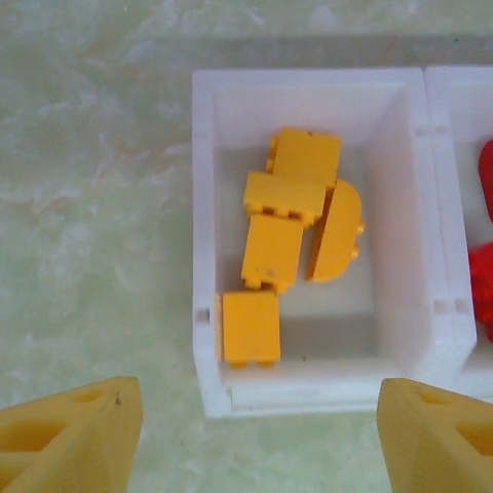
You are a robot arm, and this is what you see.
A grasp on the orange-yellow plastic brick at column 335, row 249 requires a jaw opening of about 0.023 m.
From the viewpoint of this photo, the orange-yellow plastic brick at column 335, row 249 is 0.238 m away.
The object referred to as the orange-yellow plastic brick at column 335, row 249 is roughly 0.059 m long.
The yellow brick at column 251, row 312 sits 0.230 m from the camera.
